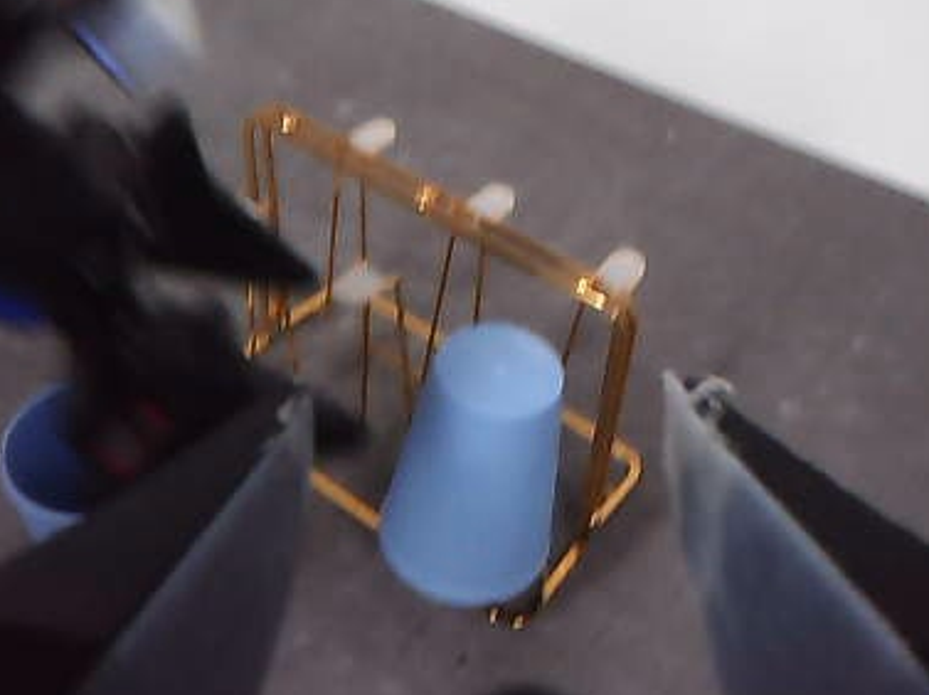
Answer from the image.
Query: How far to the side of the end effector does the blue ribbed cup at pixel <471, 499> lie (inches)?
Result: Best guess: 0.6 inches left.
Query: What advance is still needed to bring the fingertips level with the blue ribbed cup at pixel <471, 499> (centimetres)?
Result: The blue ribbed cup at pixel <471, 499> is 28.4 centimetres ahead.
